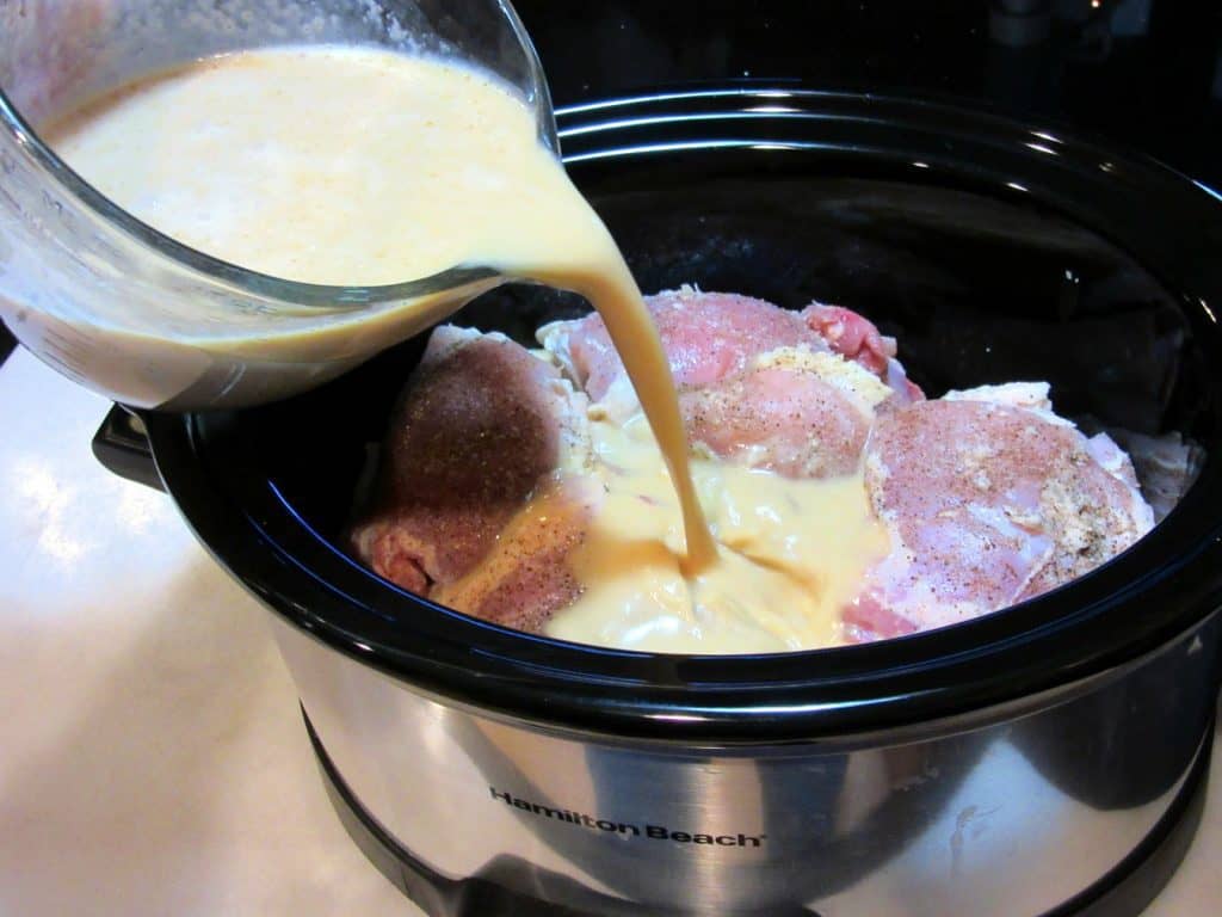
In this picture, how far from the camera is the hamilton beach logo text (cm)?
55.4 centimeters
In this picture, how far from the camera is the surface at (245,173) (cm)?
58.1 centimeters
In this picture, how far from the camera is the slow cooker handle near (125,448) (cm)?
63.2 centimeters
